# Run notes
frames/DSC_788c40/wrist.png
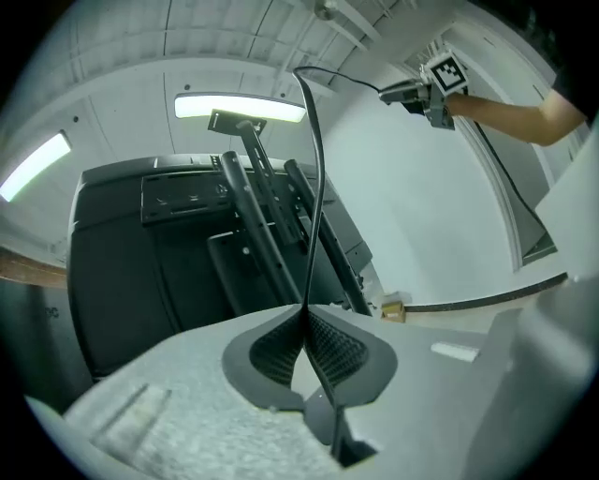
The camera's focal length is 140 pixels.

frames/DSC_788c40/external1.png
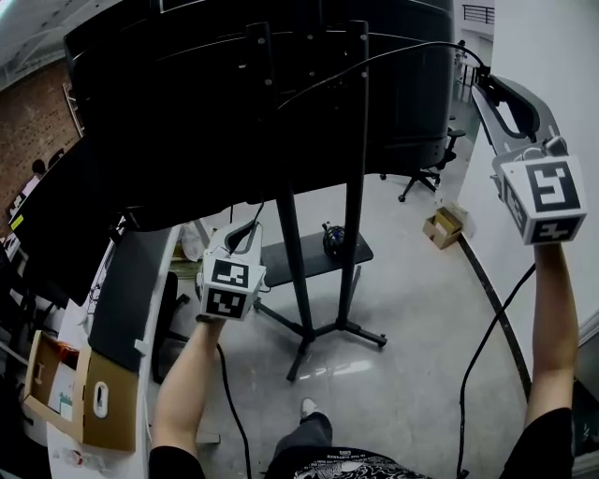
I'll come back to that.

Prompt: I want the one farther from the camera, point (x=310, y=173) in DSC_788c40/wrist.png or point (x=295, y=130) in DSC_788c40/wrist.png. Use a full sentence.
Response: Of the pair point (x=310, y=173) in DSC_788c40/wrist.png and point (x=295, y=130) in DSC_788c40/wrist.png, the one farther out is point (x=295, y=130) in DSC_788c40/wrist.png.

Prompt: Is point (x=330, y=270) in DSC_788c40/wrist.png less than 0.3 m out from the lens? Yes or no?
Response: No.

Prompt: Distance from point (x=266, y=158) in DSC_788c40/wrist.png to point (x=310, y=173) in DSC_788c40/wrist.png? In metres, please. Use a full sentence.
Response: The distance from point (x=310, y=173) in DSC_788c40/wrist.png to point (x=266, y=158) in DSC_788c40/wrist.png is 0.4 m.

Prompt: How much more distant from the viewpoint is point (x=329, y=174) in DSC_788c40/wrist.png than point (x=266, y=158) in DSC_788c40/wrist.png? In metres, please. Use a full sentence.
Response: Taking point (x=266, y=158) in DSC_788c40/wrist.png as the reference, point (x=329, y=174) in DSC_788c40/wrist.png is farther away by 1.3 m.

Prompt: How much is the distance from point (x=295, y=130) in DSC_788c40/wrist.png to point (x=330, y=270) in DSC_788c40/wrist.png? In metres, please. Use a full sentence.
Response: Point (x=295, y=130) in DSC_788c40/wrist.png and point (x=330, y=270) in DSC_788c40/wrist.png are 2.1 m apart.

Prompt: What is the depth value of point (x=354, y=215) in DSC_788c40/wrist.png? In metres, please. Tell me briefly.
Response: The depth of point (x=354, y=215) in DSC_788c40/wrist.png is 1.6 m.

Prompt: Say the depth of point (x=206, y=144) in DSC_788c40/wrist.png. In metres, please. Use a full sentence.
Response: Looking through the camera, point (x=206, y=144) in DSC_788c40/wrist.png is about 1.3 m away.

